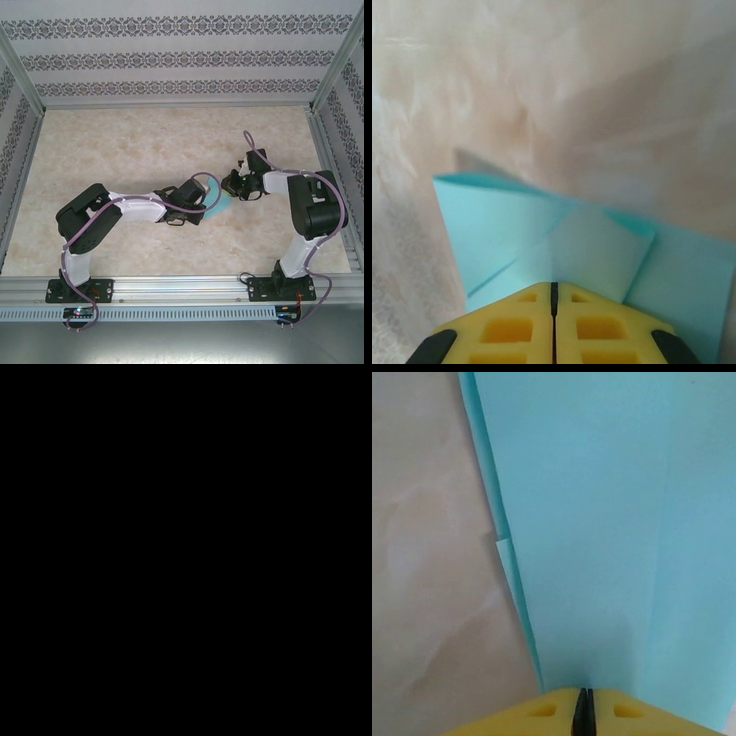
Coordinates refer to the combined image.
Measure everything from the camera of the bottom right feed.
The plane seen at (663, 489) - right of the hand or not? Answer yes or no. yes
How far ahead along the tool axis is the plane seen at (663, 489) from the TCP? 1.2 inches
